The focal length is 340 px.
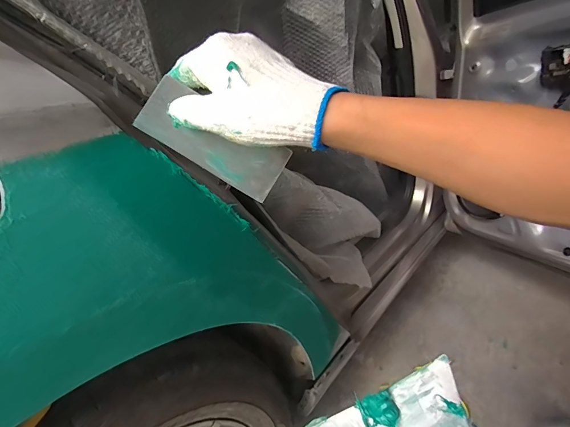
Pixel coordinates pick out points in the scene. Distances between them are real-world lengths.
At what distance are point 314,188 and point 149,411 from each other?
0.532 metres

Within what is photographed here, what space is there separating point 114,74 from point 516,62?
2.908ft

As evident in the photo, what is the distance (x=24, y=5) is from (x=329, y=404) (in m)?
1.118

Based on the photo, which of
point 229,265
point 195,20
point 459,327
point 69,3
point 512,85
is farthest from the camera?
point 459,327

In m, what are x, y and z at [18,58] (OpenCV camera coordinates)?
(-0.223, -0.130, 0.285)

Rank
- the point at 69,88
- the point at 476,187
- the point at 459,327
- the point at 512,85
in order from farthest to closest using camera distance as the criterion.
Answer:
the point at 459,327 > the point at 512,85 > the point at 69,88 > the point at 476,187

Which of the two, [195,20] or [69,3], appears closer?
[69,3]

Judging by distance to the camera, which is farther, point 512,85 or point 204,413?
point 512,85

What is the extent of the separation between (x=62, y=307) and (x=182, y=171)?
165mm

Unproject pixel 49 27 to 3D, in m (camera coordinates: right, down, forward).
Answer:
(-0.267, -0.211, 0.384)

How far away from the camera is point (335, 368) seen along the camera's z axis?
0.714 metres

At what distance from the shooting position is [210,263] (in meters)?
0.383

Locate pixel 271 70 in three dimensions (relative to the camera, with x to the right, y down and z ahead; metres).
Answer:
(-0.010, -0.102, 0.243)

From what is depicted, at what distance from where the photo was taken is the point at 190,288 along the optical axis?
36.4cm

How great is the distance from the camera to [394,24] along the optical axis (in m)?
1.032

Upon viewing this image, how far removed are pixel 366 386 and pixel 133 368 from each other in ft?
2.932

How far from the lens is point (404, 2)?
1014 mm

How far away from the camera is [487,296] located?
4.242 feet

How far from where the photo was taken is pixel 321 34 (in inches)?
36.54

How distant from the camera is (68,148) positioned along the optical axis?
296 millimetres

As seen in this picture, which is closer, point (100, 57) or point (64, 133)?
point (64, 133)

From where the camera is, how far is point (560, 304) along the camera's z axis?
1215mm

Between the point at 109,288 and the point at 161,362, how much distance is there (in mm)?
157
